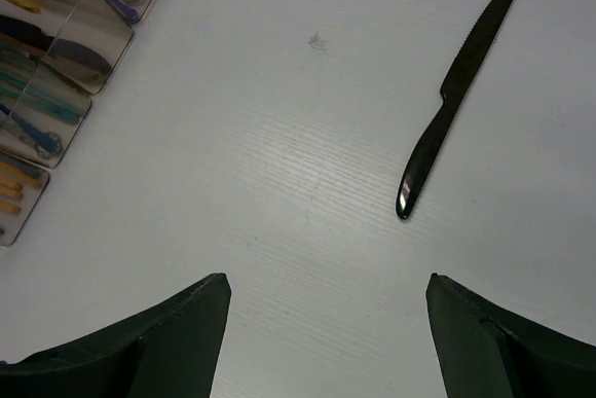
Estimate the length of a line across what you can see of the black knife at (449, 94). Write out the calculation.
Physical size ≈ 1.8 cm
Endpoints: (439, 90), (462, 101)
Size in pixels = √((462 - 439)² + (101 - 90)²) = 25 px
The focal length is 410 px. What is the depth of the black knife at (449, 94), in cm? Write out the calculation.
Distance from the camera = focal length · physical size / size in pixels = 410 · 1.8 / 25 = 29.5 cm
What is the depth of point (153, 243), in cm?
32.6
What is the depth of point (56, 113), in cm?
34.6
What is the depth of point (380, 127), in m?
0.307
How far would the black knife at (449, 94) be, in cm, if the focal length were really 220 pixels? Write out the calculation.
Distance from the camera = focal length · physical size / size in pixels = 220 · 1.8 / 25 = 15.8 cm
